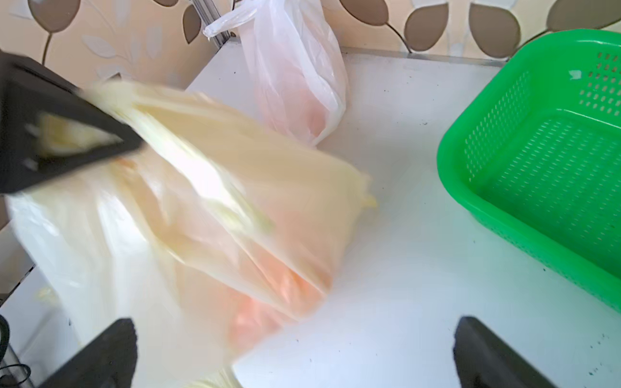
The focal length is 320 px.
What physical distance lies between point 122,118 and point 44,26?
1.771 feet

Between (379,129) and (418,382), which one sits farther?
(379,129)

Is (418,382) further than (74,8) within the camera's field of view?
No

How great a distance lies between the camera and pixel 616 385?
1.021 ft

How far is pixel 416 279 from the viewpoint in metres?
0.396

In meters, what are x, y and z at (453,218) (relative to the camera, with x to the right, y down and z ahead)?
(0.177, 0.026, 0.419)

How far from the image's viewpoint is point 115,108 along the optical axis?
21.5 centimetres

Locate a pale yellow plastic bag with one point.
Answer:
[223, 233]

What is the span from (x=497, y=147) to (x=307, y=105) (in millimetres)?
257

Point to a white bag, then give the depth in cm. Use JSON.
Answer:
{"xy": [293, 64], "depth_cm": 44.6}

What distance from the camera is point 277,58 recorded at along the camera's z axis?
0.449m

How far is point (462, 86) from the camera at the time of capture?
512 mm

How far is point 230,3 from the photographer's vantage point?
734mm

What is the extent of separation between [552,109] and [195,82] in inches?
27.00

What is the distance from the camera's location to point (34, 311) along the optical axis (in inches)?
21.60

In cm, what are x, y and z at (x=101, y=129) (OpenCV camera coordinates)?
(-13.9, -4.0, 20.2)

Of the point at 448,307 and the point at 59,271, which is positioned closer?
the point at 59,271

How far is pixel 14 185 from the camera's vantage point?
18.0 cm

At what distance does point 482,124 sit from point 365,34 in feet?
1.092
